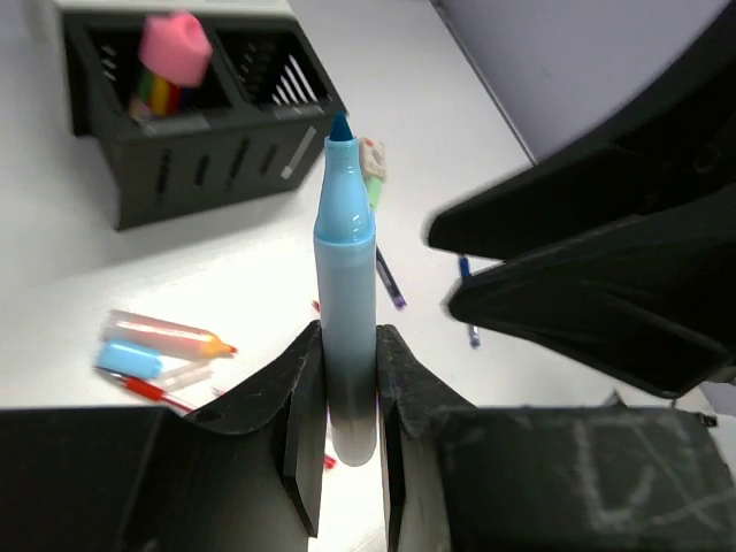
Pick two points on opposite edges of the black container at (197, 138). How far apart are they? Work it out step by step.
True span ≈ 22.7 cm
Opposite edges: (74, 119), (335, 90)
Span in pixels = √((335 − 74)² + (119 − 90)²) = 263 px
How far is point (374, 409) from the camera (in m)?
0.077
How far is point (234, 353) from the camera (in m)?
0.396
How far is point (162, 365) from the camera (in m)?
0.363
